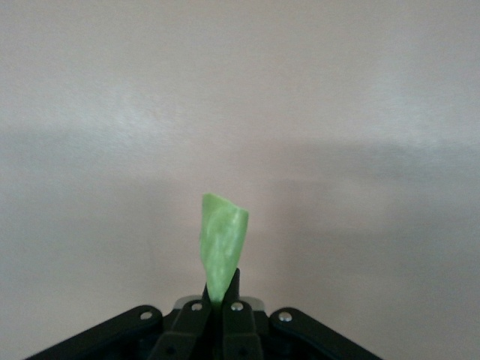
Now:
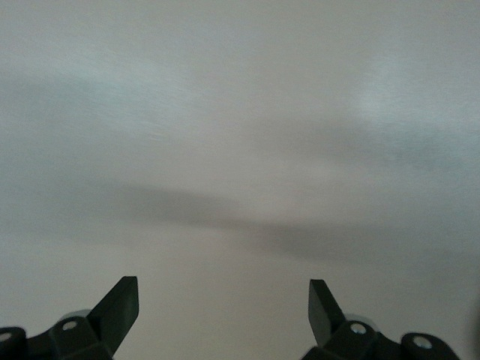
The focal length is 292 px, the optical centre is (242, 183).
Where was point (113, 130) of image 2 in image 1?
[148, 136]
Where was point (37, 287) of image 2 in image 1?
[77, 314]
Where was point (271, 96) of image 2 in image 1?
[307, 83]
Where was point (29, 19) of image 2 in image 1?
[59, 37]
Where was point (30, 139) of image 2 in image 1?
[63, 155]
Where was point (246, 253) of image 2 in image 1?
[297, 248]
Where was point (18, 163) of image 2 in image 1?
[51, 182]
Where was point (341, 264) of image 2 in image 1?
[397, 248]
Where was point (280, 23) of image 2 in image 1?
[307, 12]
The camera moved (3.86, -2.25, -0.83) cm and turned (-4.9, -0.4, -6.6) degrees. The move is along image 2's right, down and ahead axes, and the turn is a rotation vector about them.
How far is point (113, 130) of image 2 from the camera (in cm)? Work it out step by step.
Same point in image 1: (148, 136)
Lens distortion: small
Without the rotation = (148, 136) rotated by (4.9, 0.4, 6.6) degrees = (156, 99)
Parallax in x = 156 - 113 = 43 px
Pixels from centre = 156 - 242 = -86 px
Depth = (focal length * move right - pixels from centre * move ahead) / parallax = (292 * 3.86 - (-86) * (-0.83)) / 43 = (1127.12 - 71.38) / 43 = 1055.74 / 43 = 24.6 cm
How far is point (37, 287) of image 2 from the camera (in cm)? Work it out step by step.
Same point in image 1: (77, 314)
Lens distortion: small
Without the rotation = (77, 314) rotated by (4.9, 0.4, 6.6) degrees = (73, 266)
Parallax in x = 73 - 37 = 36 px
Pixels from centre = 73 - 242 = -169 px
Depth = (focal length * move right - pixels from centre * move ahead) / parallax = (292 * 3.86 - (-169) * (-0.83)) / 36 = (1127.12 - 140.27) / 36 = 986.85 / 36 = 27.4 cm
